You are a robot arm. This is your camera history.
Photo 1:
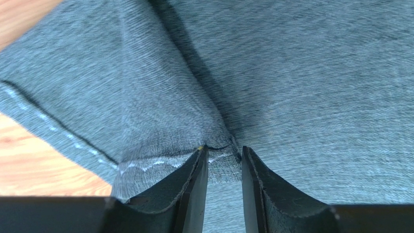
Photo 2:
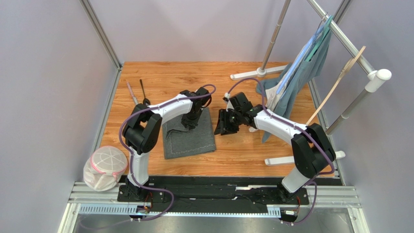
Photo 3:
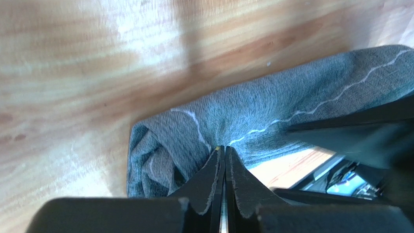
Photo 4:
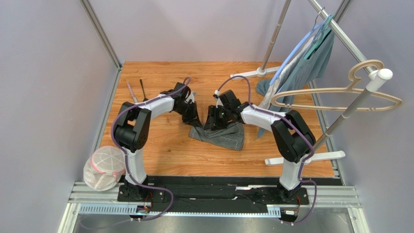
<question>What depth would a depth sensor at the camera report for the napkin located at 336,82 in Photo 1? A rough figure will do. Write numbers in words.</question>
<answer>One hundred twenty-two millimetres.</answer>
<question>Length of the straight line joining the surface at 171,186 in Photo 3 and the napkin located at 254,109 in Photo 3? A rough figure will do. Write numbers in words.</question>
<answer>Sixty-eight millimetres.</answer>
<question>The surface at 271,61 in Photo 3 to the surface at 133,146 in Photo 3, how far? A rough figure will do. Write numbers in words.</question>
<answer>One hundred seven millimetres.</answer>
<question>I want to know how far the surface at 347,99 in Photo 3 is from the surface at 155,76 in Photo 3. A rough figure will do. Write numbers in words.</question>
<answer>One hundred forty-three millimetres.</answer>
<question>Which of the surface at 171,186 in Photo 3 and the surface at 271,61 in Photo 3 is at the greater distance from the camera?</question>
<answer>The surface at 271,61 in Photo 3.</answer>
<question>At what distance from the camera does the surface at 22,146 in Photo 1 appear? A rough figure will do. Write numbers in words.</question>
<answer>Two hundred forty-one millimetres.</answer>
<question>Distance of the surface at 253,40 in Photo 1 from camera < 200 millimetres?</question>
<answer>Yes.</answer>
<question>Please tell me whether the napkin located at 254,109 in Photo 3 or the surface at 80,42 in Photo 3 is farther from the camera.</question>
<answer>The napkin located at 254,109 in Photo 3.</answer>
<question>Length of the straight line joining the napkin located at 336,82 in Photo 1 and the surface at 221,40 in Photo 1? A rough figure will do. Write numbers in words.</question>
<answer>Sixty-two millimetres.</answer>
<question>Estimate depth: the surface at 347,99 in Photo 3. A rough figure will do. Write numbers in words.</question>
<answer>One hundred eighty-four millimetres.</answer>
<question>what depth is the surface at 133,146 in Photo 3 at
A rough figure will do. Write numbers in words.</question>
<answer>One hundred thirty-eight millimetres.</answer>
